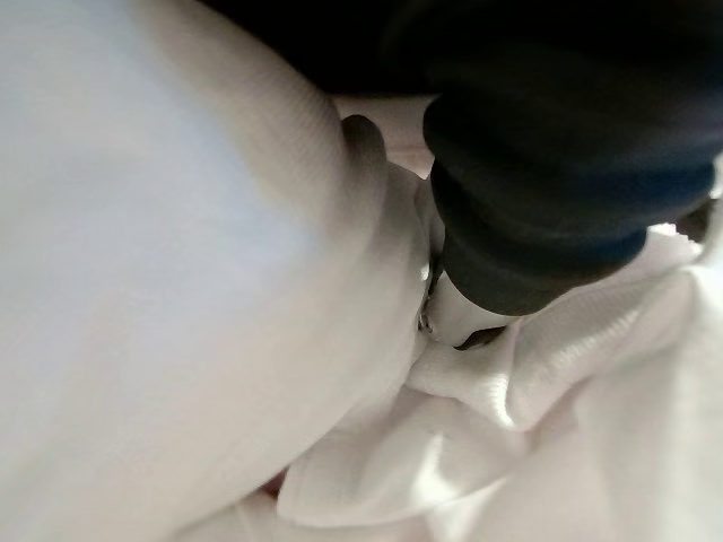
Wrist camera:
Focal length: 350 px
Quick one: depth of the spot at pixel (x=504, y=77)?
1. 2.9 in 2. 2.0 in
2
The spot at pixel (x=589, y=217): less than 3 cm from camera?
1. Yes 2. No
2
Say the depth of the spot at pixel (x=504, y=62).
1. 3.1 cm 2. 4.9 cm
2
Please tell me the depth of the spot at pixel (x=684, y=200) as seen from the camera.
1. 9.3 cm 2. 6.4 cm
2
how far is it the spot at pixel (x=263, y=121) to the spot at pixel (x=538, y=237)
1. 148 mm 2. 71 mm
2
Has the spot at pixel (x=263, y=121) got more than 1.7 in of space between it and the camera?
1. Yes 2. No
1
